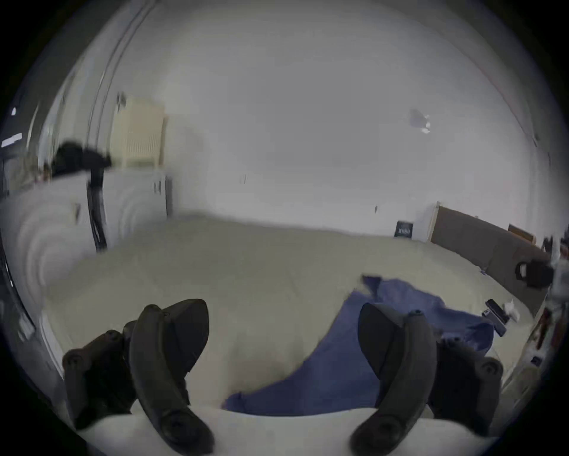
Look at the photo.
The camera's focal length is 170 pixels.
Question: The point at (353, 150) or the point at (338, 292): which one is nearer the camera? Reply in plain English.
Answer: Of the two, the point at (353, 150) and the point at (338, 292), the one nearest the camera is the point at (338, 292).

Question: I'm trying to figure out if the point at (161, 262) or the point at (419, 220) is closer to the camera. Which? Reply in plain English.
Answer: Between the point at (419, 220) and the point at (161, 262), the nearer to the camera turns out to be the point at (161, 262).

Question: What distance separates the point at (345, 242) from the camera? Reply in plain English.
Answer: In this image, the depth of the point at (345, 242) is roughly 908mm.

